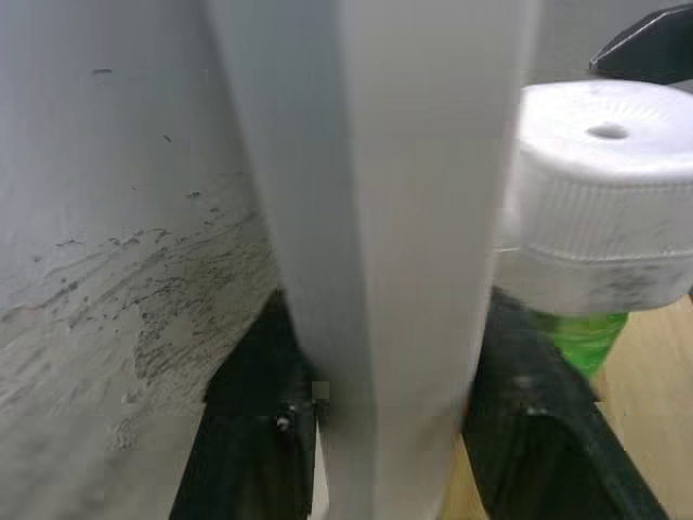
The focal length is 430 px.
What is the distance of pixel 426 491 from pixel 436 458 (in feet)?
0.039

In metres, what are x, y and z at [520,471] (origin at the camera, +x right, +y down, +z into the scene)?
(0.024, 0.030, 0.060)

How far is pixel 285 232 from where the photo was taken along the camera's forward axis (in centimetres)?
5.6

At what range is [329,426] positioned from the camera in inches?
2.99

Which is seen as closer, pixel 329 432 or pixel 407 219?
pixel 407 219

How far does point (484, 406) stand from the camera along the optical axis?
0.064 metres

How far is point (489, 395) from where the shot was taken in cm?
6.2

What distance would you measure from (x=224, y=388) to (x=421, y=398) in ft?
0.096

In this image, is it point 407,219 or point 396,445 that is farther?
point 396,445

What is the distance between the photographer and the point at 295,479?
6.1 centimetres

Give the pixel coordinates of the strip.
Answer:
[367, 217]

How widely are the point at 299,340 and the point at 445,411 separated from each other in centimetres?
2.6

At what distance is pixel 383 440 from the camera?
0.229 ft

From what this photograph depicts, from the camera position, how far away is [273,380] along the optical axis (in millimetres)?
60

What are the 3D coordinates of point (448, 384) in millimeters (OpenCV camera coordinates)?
(15, 19, 64)

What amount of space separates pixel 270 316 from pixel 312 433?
0.020m

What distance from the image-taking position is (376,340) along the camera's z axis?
5.7 cm
